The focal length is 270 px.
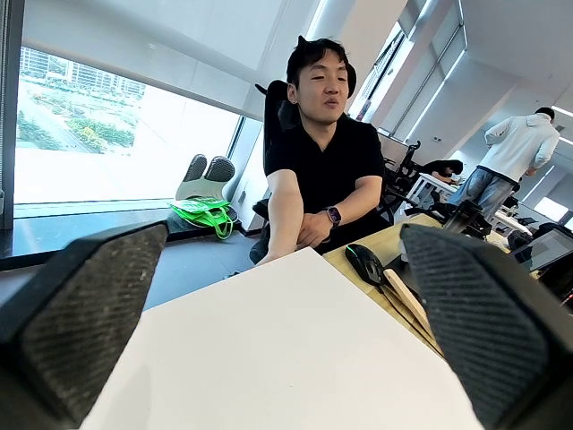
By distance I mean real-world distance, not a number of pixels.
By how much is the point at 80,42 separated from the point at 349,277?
1091 mm

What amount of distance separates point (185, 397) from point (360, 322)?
0.27 meters

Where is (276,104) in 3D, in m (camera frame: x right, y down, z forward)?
(-0.029, -0.403, 0.938)

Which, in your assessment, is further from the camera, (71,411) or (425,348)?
(425,348)

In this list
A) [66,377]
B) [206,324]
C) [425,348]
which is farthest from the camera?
[425,348]

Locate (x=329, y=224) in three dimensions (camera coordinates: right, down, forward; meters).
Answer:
(0.129, 0.008, 0.787)

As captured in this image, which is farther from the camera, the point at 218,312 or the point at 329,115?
the point at 329,115

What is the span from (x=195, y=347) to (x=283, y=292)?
0.507 feet

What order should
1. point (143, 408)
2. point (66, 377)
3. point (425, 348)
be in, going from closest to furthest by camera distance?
point (66, 377), point (143, 408), point (425, 348)

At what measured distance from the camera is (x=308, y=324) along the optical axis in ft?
1.17

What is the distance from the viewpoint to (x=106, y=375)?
0.07 metres

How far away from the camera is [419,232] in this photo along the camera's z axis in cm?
8.5

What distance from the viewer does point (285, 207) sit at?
2.396 ft

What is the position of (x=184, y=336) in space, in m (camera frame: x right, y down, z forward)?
(-0.100, 0.115, 0.272)

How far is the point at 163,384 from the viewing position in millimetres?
227

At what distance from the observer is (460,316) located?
0.07 m

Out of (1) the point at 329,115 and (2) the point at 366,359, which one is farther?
(1) the point at 329,115

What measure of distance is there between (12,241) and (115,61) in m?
0.78

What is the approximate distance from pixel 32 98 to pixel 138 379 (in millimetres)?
1261

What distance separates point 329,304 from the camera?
0.42m

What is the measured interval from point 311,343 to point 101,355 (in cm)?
30.2

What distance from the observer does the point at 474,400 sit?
0.06m

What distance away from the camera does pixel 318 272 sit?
0.48 m
